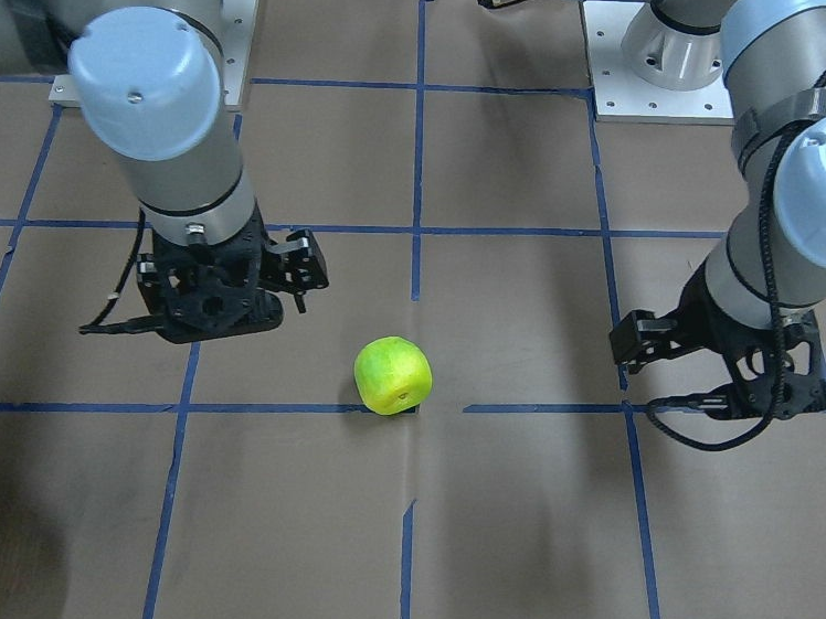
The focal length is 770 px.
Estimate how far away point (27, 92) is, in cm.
105.0
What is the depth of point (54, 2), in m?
0.479
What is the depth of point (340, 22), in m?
1.150
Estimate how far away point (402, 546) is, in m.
0.777
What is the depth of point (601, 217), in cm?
99.1
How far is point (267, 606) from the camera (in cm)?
74.5
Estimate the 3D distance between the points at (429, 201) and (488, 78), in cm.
23.1
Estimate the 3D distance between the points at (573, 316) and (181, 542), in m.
0.492
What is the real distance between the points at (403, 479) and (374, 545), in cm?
7.3
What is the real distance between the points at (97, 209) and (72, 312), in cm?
14.2
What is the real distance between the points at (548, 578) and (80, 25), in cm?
62.8
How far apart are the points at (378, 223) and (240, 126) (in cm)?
24.8
